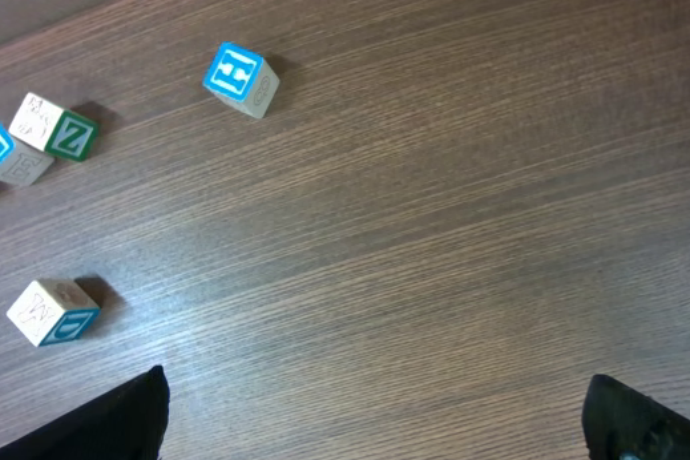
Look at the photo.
Gripper-to-blue-faced cube located at x=242, y=83 alignment offset, please. Report lengths in cm.
=> Left by 8.2 centimetres, up by 4.8 centimetres.
if the hand moves 10 centimetres straight ahead, does it still fall short of the blue-faced cube located at x=242, y=83
True or false?
=> True.
